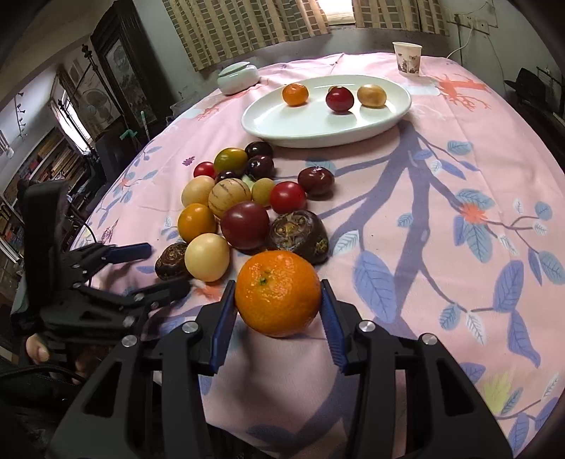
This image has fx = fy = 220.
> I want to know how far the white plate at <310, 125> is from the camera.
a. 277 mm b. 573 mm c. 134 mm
a
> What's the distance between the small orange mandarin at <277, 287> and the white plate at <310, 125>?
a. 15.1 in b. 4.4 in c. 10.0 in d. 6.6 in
c
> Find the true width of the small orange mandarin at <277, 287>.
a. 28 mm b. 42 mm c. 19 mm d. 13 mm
b
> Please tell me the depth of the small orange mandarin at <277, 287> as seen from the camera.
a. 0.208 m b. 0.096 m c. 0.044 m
b
